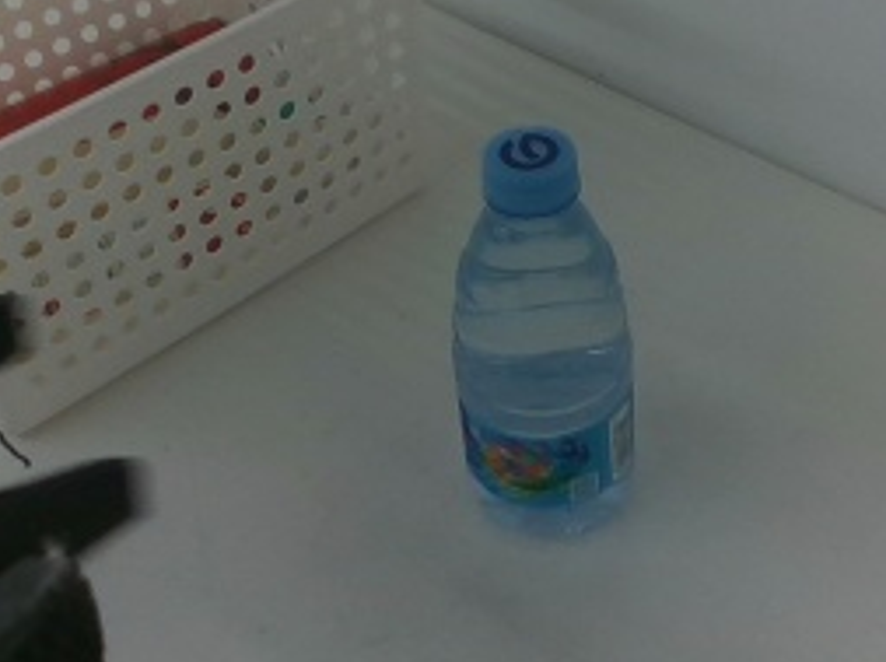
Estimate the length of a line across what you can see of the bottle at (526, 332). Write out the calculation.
Real span ≈ 6.0 cm
Edges: (452, 340), (623, 323)
Span in pixels = √((623 − 452)² + (340 − 323)²) = 172 px
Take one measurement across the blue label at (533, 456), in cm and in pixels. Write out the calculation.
Real span ≈ 6.0 cm
Edges: (469, 462), (633, 448)
Span in pixels = √((633 − 469)² + (462 − 448)²) = 165 px
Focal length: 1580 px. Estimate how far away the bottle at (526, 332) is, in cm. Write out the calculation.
Distance from the camera = focal length × real span ÷ span in pixels = 1580 × 6.0 ÷ 172 = 55.1 cm
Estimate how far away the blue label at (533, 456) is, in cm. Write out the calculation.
Distance from the camera = focal length × real span ÷ span in pixels = 1580 × 6.0 ÷ 165 = 57.5 cm
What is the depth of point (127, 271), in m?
0.64
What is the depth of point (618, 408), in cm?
56.5
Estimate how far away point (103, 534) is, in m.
0.41
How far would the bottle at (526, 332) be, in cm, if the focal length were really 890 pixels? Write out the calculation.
Distance from the camera = focal length × real span ÷ span in pixels = 890 × 6.0 ÷ 172 = 31.0 cm
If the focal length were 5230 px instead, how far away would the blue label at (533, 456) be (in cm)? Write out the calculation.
Distance from the camera = focal length × real span ÷ span in pixels = 5230 × 6.0 ÷ 165 = 190.2 cm
